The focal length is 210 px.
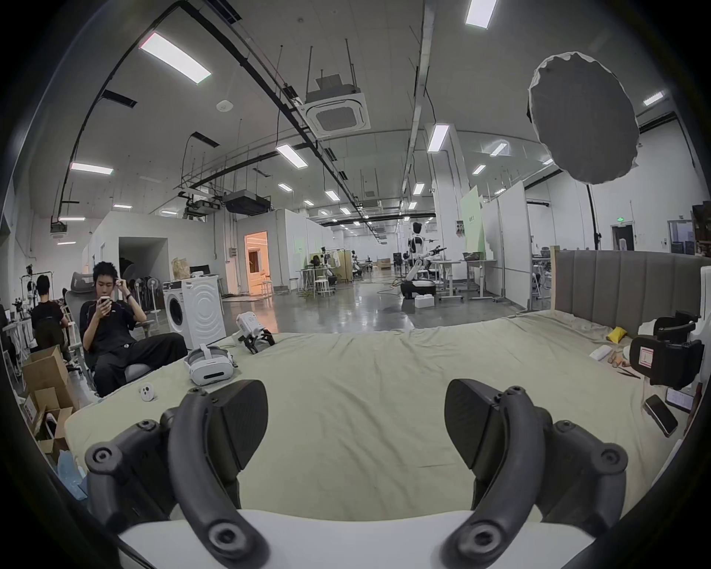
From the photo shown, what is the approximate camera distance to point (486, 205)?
335.2cm

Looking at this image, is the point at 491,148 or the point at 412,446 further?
the point at 491,148

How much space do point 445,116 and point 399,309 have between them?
553.8 cm

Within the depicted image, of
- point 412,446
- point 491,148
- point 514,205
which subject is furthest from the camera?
point 491,148

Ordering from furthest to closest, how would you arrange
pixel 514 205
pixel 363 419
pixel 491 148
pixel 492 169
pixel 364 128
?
pixel 492 169 → pixel 491 148 → pixel 364 128 → pixel 514 205 → pixel 363 419

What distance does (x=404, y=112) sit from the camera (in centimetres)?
421.6

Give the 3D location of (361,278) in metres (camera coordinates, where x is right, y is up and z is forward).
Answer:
(0.193, 0.213, 7.092)

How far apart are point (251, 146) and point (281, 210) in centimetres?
244.0

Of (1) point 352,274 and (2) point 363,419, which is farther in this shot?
(1) point 352,274

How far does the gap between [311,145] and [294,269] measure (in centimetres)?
413.6

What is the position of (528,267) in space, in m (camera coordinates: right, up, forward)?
(2.240, 0.227, 2.127)

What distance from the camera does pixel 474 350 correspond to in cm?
67.5

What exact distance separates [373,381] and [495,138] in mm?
8206

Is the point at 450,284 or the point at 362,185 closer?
the point at 450,284

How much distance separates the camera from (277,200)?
278.42 inches

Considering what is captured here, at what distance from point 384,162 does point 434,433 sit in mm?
7953

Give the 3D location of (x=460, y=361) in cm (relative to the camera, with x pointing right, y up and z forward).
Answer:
(35.0, -25.5, 61.8)

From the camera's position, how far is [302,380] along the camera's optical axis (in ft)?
1.994

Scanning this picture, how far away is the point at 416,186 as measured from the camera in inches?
251.42

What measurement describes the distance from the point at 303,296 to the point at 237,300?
225.0 cm

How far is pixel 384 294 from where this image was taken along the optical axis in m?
4.994

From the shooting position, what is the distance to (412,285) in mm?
3968

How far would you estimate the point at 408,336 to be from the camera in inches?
36.16
